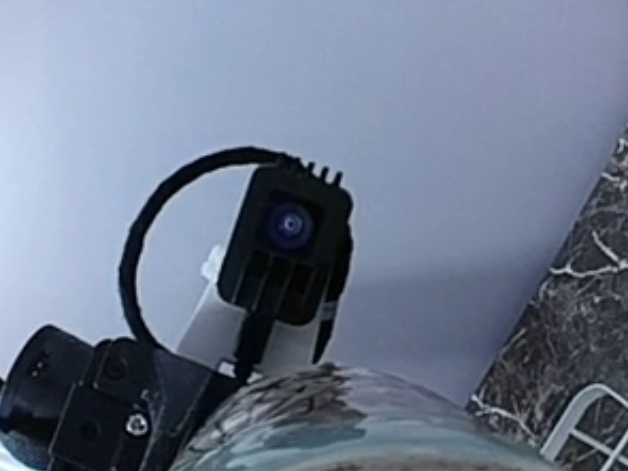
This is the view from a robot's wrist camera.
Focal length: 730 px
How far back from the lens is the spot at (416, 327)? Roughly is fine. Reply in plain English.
It's about 80 centimetres away.
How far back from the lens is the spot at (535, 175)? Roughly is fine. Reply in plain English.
It's about 79 centimetres away.
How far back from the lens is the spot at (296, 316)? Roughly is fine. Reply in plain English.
It's about 25 centimetres away.
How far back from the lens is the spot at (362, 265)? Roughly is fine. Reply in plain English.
It's about 78 centimetres away.
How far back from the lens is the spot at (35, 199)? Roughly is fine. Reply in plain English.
It's about 75 centimetres away.
